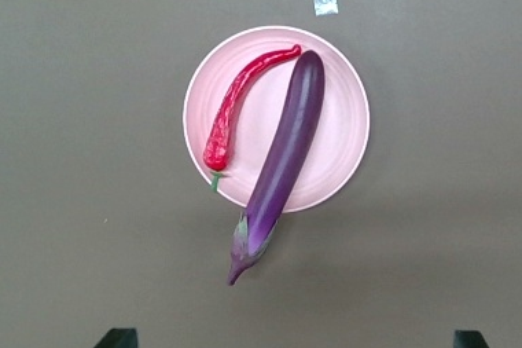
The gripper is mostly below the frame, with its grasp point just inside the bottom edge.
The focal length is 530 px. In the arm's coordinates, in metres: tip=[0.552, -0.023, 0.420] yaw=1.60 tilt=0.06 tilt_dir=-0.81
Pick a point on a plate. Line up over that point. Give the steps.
Plate: pixel (341, 127)
Where the gripper would land: (338, 150)
Offset right in the picture ≈ 0.004 m
Offset up in the picture ≈ 0.025 m
Picture right, in the arm's axes = (cos(yaw), sin(yaw)) = (cos(1.60), sin(1.60)) = (-0.029, 1.000)
Picture up, in the arm's axes = (-sin(yaw), cos(yaw)) = (-1.000, -0.029)
Move = offset right × picture right + offset up × picture up = 0.004 × (-0.029, 1.000) + 0.025 × (-1.000, -0.029) = (-0.025, 0.003) m
Target = tip + move = (0.552, -0.023) + (-0.025, 0.003) = (0.527, -0.020) m
Length of the move = √((-0.025)² + 0.003²) = 0.025 m
Lined up already (within 0.02 m)? 0.025 ≥ 0.02, so no
